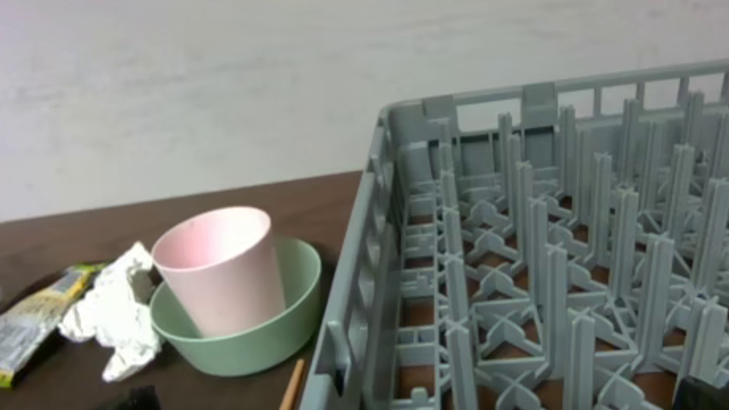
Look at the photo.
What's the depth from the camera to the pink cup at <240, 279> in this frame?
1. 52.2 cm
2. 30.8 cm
2.
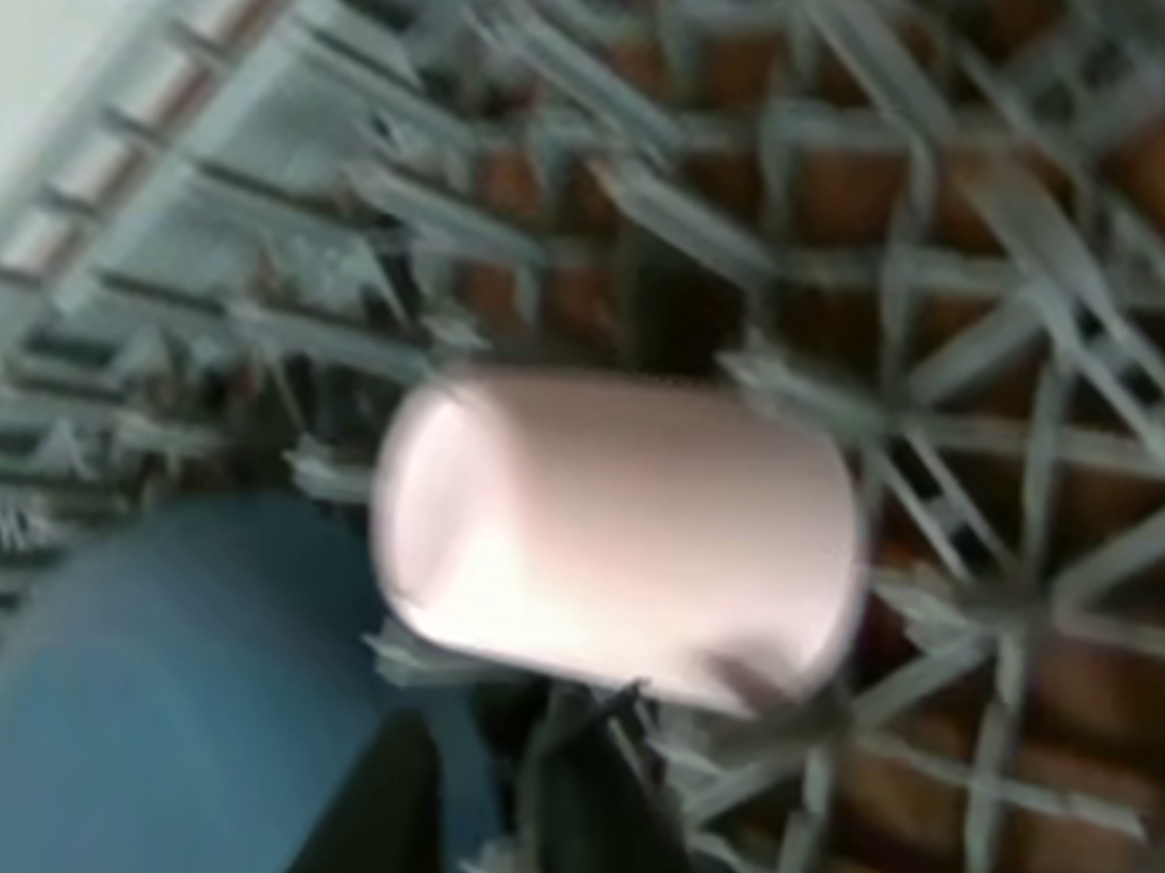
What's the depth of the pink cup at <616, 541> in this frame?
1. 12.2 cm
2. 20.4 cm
2.
